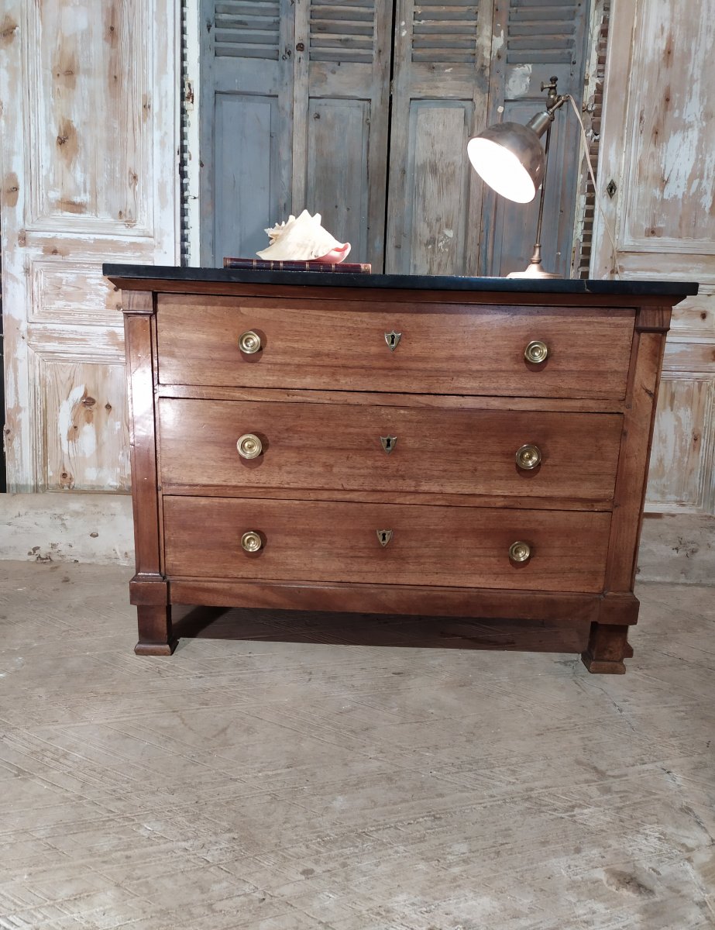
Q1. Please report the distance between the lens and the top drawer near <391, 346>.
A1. 1.86m

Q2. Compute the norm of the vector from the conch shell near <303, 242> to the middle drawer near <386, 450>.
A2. 0.56m

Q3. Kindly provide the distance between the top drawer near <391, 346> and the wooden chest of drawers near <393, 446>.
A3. 0.21m

